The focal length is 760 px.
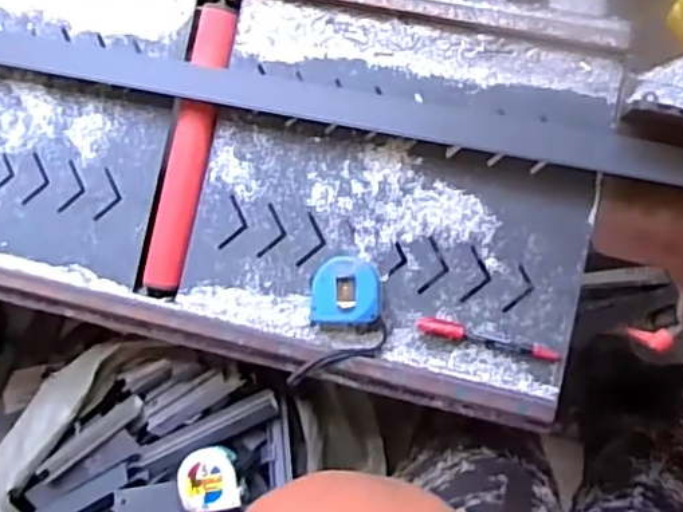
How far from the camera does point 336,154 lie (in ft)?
2.569

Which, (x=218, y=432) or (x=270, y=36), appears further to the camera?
(x=218, y=432)

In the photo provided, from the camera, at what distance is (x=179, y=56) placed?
82.6 centimetres

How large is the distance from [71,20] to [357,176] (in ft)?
1.203

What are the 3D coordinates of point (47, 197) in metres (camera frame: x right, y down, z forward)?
(-0.315, -0.068, 0.869)

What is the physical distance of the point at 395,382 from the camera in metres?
0.751

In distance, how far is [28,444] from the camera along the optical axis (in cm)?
96.0

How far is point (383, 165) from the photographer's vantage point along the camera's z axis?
77.0 centimetres

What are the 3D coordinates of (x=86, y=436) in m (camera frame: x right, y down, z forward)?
(-0.288, 0.203, 0.949)

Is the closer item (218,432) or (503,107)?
(503,107)

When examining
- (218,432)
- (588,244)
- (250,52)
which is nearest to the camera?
(588,244)

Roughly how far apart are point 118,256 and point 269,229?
0.166 metres

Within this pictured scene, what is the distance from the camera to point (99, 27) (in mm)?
845

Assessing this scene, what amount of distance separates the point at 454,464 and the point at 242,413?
0.271m

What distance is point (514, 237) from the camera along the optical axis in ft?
2.436

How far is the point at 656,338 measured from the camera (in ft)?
2.373

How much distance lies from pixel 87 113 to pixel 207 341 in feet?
0.923

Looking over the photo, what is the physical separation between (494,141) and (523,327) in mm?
187

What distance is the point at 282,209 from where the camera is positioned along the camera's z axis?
80.1 centimetres

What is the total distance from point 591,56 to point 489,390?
1.114 feet

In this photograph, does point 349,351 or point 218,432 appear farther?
point 218,432

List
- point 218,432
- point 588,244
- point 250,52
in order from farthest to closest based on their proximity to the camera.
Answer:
point 218,432 → point 250,52 → point 588,244

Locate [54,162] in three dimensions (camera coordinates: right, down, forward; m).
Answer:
(-0.308, -0.106, 0.866)
